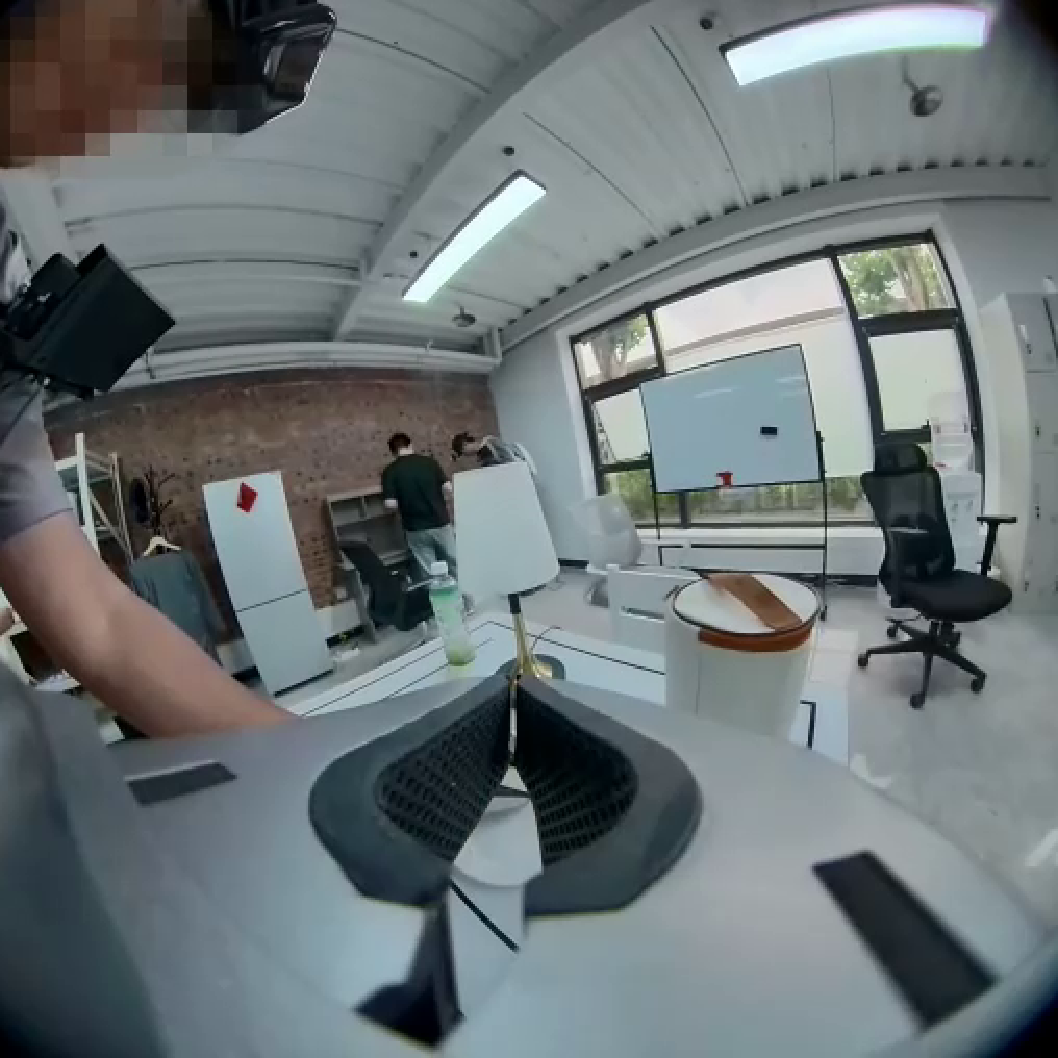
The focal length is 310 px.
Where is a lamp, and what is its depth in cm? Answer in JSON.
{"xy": [502, 534], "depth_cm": 43.8}
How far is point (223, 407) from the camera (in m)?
1.953
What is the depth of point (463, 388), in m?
3.528
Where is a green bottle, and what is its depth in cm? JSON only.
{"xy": [452, 615], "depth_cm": 61.1}
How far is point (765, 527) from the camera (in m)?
2.263
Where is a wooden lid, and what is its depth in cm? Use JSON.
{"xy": [742, 630], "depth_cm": 20.8}
